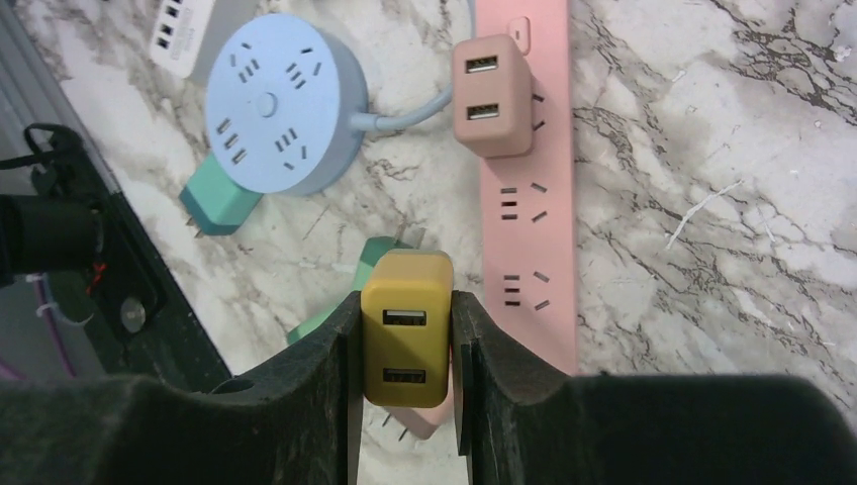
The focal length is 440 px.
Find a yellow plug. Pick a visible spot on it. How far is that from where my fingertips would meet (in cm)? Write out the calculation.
Where the fingertips would meet: at (411, 299), depth ≈ 14.9 cm
Yellow plug: at (405, 297), depth ≈ 12.4 cm
Forward = object depth - fingertip depth = 12.4 - 14.9 = -2.5 cm
Right of the fingertips ≈ -0.1 cm
Down from the fingertips ≈ -0.4 cm
Straight-line distance = sqrt(forward^2 + right^2 + down^2) = sqrt((-2.5)^2 + (-0.1)^2 + (-0.4)^2) = 2.5 cm
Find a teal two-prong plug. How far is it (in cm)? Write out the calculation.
Location: (218, 201)
Edge pixels: (189, 179), (243, 222)
Size in pixels = sqrt((243 - 189)^2 + (222 - 179)^2) = 69 px
Actual size ≈ 4.5 cm
Distance from the camera = focal length * actual size / size in pixels = 440 * 4.5 / 69 = 28.7 cm
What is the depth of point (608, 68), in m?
0.21
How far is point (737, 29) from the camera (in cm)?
19.3
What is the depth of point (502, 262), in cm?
21.4
